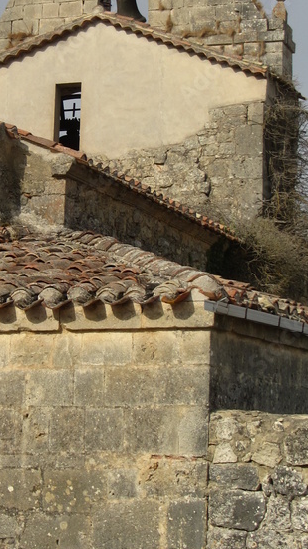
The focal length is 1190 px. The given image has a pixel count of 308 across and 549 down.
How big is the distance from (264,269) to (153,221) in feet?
9.60

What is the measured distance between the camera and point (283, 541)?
701 cm

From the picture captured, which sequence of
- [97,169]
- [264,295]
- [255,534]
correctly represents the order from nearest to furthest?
[255,534] → [264,295] → [97,169]

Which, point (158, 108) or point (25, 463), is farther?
point (158, 108)

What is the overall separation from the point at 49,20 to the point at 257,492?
12.5 meters

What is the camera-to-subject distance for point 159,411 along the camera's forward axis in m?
7.42

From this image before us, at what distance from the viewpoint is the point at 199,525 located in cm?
721

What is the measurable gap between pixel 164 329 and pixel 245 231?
336 inches

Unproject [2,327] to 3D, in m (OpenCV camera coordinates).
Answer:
(-1.01, 0.36, 7.92)

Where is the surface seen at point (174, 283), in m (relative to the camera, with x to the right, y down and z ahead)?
(0.13, 0.06, 7.56)

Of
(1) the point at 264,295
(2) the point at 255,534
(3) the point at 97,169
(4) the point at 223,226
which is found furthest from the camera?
(4) the point at 223,226

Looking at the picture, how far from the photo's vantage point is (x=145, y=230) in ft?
42.8

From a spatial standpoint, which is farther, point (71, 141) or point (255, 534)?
point (71, 141)

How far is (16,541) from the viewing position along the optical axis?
7.68m

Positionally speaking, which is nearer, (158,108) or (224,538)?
(224,538)

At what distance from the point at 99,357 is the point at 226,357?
81 centimetres

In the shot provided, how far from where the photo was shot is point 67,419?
25.2ft

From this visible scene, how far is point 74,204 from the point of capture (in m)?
11.4

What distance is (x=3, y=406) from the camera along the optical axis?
788cm

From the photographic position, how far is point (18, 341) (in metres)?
7.90

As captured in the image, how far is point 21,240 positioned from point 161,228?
312cm

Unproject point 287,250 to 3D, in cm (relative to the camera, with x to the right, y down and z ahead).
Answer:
(178, -33, 1590)

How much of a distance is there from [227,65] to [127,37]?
1.48 m
